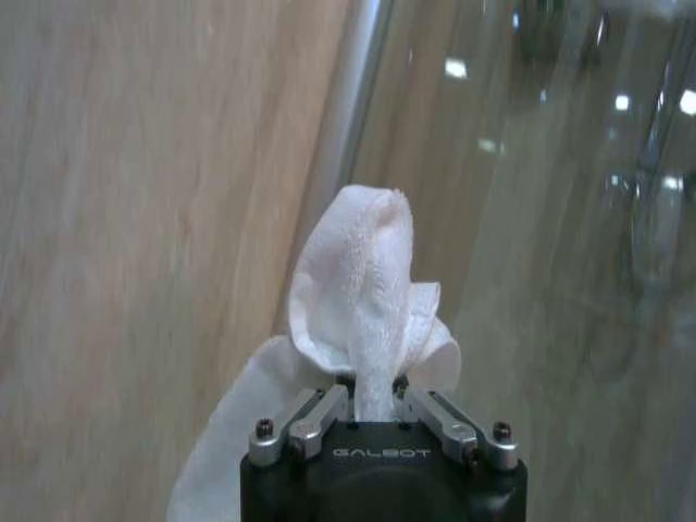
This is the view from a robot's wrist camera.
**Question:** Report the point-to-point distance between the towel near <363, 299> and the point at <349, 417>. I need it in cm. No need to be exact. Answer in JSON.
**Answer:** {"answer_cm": 4}

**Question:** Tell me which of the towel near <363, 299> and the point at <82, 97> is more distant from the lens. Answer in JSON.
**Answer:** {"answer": "point at <82, 97>"}

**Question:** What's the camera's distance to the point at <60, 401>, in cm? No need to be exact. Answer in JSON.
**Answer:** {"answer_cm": 27}

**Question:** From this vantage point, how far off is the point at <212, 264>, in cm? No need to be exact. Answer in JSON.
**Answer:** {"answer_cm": 36}

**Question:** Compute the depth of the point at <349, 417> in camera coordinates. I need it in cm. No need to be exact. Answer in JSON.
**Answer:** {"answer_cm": 16}

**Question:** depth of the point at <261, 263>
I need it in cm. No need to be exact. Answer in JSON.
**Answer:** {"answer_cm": 41}

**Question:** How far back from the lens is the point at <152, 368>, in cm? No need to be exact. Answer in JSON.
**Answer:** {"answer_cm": 32}

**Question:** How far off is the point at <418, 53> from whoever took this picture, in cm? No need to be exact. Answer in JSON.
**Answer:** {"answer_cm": 37}

